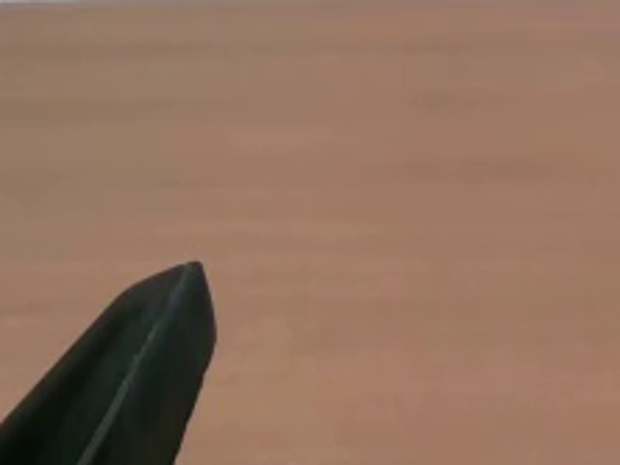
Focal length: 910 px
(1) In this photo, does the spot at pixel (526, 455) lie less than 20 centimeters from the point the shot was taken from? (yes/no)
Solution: No.
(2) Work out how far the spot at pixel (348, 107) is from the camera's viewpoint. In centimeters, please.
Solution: 70.8 centimeters.
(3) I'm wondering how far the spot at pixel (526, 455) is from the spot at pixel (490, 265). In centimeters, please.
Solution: 14.7 centimeters.
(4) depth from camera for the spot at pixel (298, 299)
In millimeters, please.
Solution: 517 millimeters.
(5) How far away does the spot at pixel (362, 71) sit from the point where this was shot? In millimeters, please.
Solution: 763 millimeters.
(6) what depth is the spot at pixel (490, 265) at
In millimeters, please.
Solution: 517 millimeters.
